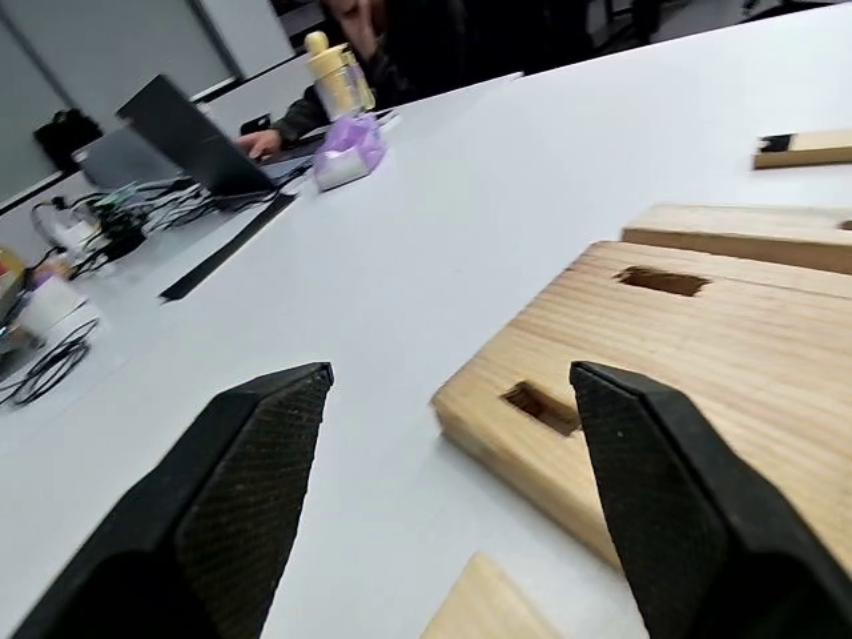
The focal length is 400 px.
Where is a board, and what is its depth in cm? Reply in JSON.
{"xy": [750, 336], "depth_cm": 15.7}
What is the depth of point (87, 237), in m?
1.039
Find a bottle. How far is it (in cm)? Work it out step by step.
Pixel: (344, 93)
Endpoints: (314, 82), (357, 63)
Span in pixels = √((357 - 314)² + (82 - 63)²) = 47 px
True span ≈ 9.0 cm
Depth = focal length · true span / span in pixels = 400 · 9.0 / 47 = 76.6 cm
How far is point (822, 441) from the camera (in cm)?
12.3
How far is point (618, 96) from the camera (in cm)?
46.1
